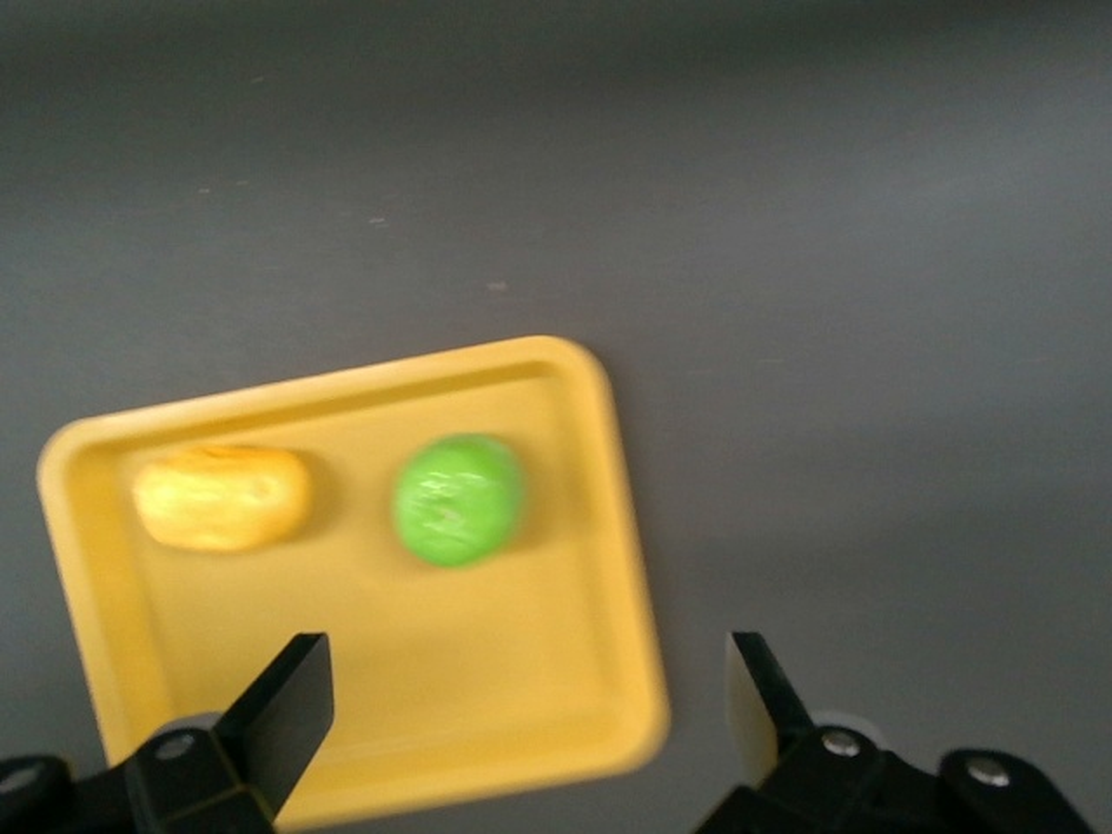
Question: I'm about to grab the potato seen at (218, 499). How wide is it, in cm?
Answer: About 5.9 centimetres.

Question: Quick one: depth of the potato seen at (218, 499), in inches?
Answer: Around 14.5 inches.

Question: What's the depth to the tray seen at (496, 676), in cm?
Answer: It's roughly 42.1 centimetres from the lens.

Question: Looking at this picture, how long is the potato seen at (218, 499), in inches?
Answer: 3.7 inches end to end.

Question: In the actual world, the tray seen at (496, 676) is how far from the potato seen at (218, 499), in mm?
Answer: Approximately 196 millimetres.

